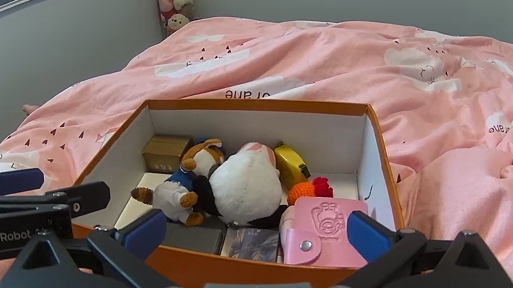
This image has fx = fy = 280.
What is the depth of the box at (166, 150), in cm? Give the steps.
Physical span ≈ 5.2 cm
Endpoints: (165, 173), (167, 135)
Span in pixels = √((167 − 165)² + (173 − 135)²) = 38 px
Depth = focal length × physical span ÷ span in pixels = 280 × 5.2 ÷ 38 = 38.3 cm
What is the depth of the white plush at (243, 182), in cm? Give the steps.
Physical span ≈ 7.6 cm
Endpoints: (231, 155), (259, 217)
Span in pixels = √((259 − 231)² + (217 − 155)²) = 68 px
Depth = focal length × physical span ÷ span in pixels = 280 × 7.6 ÷ 68 = 31.3 cm
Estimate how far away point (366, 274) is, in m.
0.065
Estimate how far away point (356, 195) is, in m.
0.338
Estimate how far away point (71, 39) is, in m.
1.241
